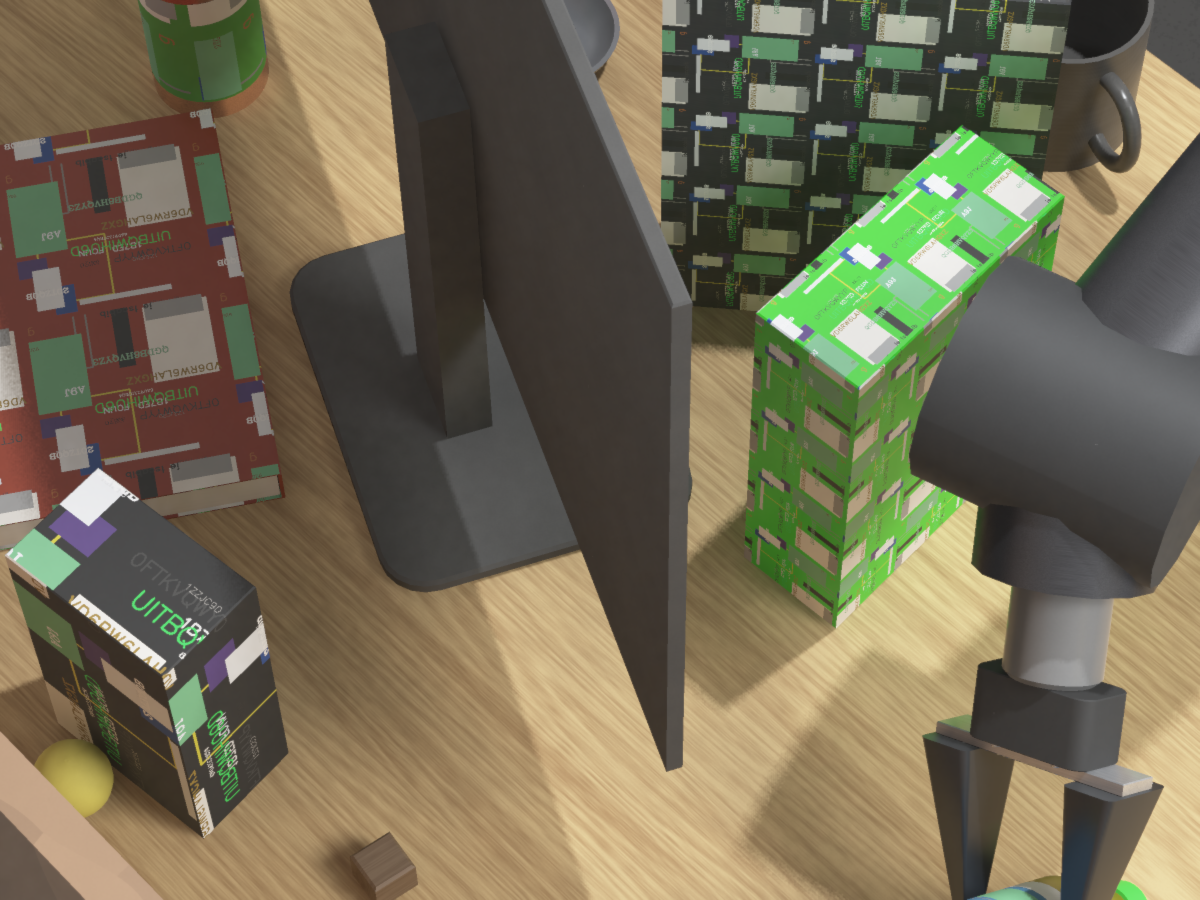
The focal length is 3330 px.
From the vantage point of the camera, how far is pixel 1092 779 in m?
1.47

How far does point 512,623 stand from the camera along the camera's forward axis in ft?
5.61

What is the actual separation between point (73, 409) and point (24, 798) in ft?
1.87

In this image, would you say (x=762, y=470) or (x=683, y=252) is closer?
(x=762, y=470)

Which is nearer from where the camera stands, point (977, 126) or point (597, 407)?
point (597, 407)

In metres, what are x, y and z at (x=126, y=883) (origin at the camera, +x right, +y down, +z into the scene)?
(-0.169, 0.155, 1.190)

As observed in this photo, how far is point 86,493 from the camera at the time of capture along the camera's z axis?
155.7cm

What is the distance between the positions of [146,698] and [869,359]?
36.9 cm

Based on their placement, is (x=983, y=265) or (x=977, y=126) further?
(x=977, y=126)

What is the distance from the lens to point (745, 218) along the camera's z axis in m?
1.74

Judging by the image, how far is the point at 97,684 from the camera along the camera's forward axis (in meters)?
1.58

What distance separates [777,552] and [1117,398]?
0.32m

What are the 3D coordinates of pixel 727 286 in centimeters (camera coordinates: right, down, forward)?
(6.9, -8.8, 179.4)

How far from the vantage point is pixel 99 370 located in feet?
5.80

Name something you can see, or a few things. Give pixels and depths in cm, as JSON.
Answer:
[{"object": "ball", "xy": [78, 773], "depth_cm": 162.4}, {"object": "box", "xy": [151, 651], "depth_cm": 151.1}]

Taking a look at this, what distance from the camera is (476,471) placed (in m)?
1.75

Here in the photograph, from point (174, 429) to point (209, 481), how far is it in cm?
3.8

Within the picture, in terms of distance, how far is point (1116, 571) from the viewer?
4.733 feet
